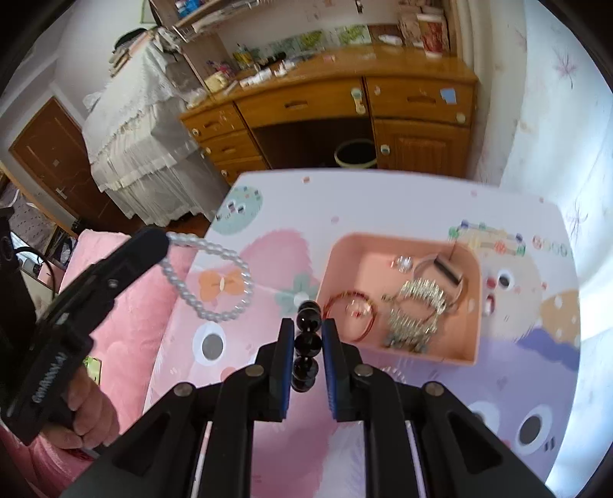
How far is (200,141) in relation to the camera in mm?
936

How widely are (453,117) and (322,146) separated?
0.822 meters

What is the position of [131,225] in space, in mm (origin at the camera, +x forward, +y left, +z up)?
(1853, 1770, 388)

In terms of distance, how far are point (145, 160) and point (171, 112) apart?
1.123ft

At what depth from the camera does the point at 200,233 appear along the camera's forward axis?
4.516 feet

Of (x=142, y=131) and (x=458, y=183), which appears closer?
(x=458, y=183)

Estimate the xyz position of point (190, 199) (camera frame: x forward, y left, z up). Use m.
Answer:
(1.292, 0.729, 0.400)

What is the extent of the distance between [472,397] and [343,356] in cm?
22.5

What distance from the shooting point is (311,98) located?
628 mm

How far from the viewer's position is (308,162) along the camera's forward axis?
3.947 feet

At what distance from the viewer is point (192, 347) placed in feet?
1.048

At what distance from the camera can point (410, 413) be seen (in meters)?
0.062

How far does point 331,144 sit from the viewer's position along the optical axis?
1.179m

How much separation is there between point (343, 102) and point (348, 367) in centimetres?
77.1

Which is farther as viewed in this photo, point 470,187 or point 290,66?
point 290,66

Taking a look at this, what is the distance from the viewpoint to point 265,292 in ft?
1.063

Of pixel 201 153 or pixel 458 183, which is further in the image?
pixel 201 153

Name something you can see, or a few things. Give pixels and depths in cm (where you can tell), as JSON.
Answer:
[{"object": "black bead bracelet", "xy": [306, 340]}, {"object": "cartoon-print table", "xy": [267, 199], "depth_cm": 41.2}, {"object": "red bracelet", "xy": [354, 313]}, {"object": "watch", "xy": [446, 268], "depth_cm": 23.6}, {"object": "pink tray", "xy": [475, 306], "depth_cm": 19.4}]
